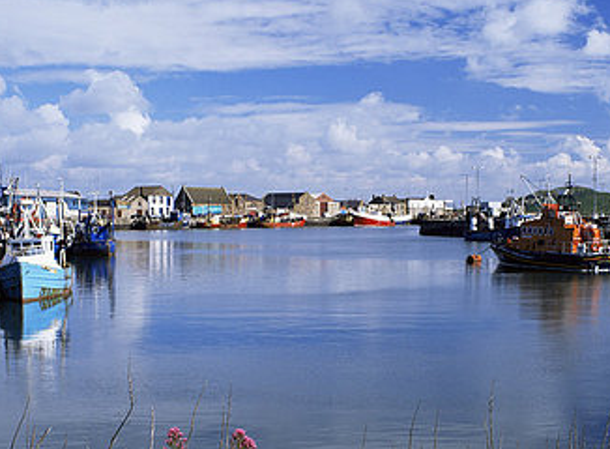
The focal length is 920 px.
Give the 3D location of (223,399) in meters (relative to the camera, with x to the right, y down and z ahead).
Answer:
(-2.05, 4.42, 23.09)

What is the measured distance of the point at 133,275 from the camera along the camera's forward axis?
71.5 meters

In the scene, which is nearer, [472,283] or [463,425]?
[463,425]

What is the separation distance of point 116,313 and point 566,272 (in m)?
42.1

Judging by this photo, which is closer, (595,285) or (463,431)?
(463,431)

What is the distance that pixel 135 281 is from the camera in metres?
66.0

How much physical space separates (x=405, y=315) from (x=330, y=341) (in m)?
10.6

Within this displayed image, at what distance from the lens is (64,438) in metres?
18.4

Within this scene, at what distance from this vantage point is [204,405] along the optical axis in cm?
2231

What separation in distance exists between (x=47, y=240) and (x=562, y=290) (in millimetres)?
32646

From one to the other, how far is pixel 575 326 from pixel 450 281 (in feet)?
86.2

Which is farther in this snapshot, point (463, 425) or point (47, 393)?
point (47, 393)

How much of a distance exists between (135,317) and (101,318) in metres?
1.60

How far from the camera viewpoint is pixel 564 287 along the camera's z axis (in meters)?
63.1

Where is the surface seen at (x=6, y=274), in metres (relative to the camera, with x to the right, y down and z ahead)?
(-15.28, 2.56, 47.28)

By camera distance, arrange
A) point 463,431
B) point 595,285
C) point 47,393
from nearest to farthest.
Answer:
1. point 463,431
2. point 47,393
3. point 595,285

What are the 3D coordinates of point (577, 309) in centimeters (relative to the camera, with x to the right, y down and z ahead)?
(1442, 452, 4844)

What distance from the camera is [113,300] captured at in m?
52.6

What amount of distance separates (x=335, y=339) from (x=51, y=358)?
34.8 feet

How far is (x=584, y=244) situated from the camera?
7459 cm

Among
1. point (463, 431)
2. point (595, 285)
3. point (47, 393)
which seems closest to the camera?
point (463, 431)

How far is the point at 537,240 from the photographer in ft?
251

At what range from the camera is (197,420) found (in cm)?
2023
